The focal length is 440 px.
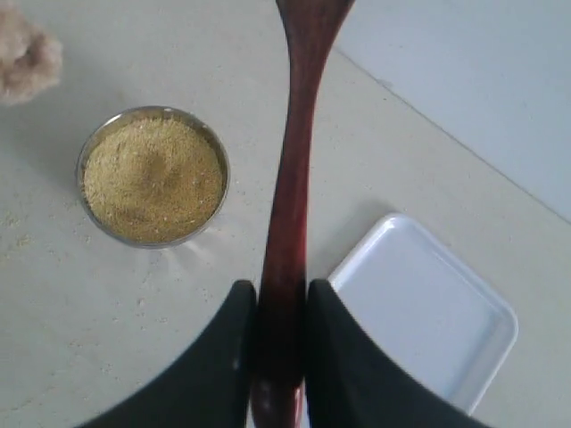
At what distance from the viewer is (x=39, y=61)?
1.119 ft

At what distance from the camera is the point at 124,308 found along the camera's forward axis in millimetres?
430

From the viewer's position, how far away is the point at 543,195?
55.3 cm

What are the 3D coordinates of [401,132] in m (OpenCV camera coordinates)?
(0.150, -0.080, 0.558)

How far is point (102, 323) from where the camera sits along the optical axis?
0.423 m

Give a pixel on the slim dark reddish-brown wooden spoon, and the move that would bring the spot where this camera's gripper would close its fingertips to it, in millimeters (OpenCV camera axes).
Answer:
(293, 160), offset (3, -41, -7)

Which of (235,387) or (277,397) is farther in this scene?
(277,397)

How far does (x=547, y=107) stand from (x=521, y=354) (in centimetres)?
26.9

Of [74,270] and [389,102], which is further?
[389,102]

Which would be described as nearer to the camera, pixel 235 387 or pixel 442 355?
pixel 235 387

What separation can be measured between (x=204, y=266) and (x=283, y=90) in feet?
0.767

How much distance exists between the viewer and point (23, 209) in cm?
44.0

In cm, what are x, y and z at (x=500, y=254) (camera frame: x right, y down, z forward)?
(26.0, 7.1, 53.0)

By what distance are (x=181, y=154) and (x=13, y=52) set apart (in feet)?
0.537

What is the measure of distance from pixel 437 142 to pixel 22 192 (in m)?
0.478

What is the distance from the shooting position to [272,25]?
56.5 cm

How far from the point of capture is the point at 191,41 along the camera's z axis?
535mm

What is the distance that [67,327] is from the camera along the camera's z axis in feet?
1.366
